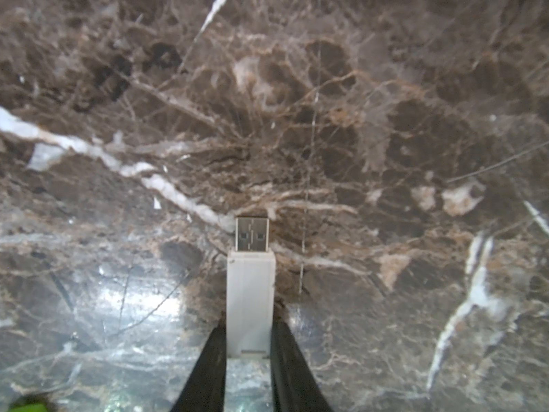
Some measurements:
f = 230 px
What does the white usb drive measure lengthwise in cm?
5.2 cm.
Is the white usb drive more than 3 cm in width? (yes/no)
No.
